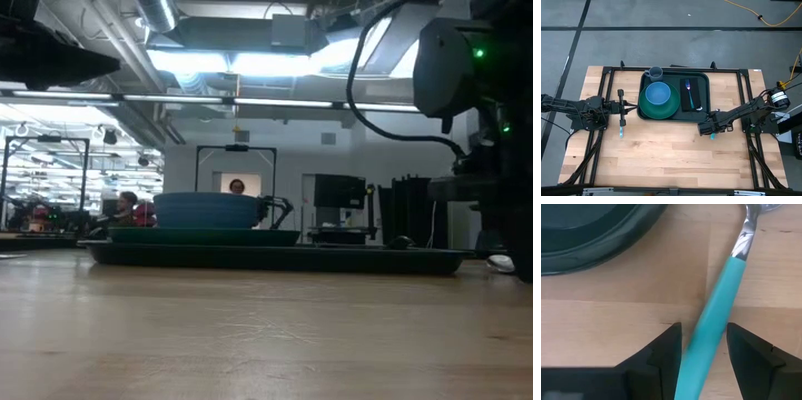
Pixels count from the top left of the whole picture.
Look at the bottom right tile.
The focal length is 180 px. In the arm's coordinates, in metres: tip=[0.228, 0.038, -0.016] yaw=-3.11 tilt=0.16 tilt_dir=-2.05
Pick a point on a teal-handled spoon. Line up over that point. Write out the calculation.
Teal-handled spoon: at (720, 297)
Where the gripper would land: (706, 331)
Offset right in the picture ≈ 0.006 m
Offset up in the picture ≈ 0.023 m
Picture right, in the arm's axes = (cos(yaw), sin(yaw)) = (cos(-3.11), sin(-3.11)) = (-1.000, -0.032)
Picture up, in the arm's axes = (-sin(yaw), cos(yaw)) = (0.032, -1.000)
Move = offset right × picture right + offset up × picture up = 0.006 × (-1.000, -0.032) + 0.023 × (0.032, -1.000) = (-0.005, -0.023) m
Target = tip + move = (0.228, 0.038) + (-0.005, -0.023) = (0.223, 0.015) m
Distance to move = √((-0.005)² + (-0.023)²) = 0.024 m
Lined up to begin with (within 0.02 m)? 0.024 ≥ 0.02, so no
